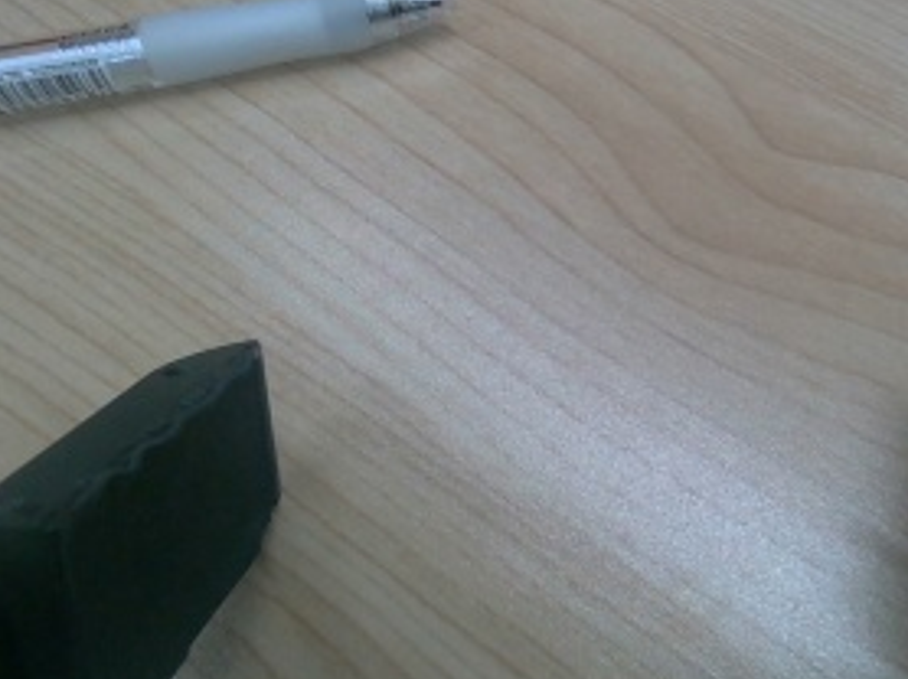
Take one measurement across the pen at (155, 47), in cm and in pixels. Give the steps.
True size ≈ 1.1 cm
Edges: (151, 19), (162, 86)
Apparent size = √((162 − 151)² + (86 − 19)²) = 68 px
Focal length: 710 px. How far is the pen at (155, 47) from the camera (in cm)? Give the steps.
Depth = focal length × true size / apparent size = 710 × 1.1 / 68 = 11.5 cm
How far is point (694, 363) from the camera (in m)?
0.10
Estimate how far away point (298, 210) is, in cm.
11.8
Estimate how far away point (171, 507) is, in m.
0.06
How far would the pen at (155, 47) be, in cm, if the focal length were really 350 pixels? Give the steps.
Depth = focal length × true size / apparent size = 350 × 1.1 / 68 = 5.7 cm
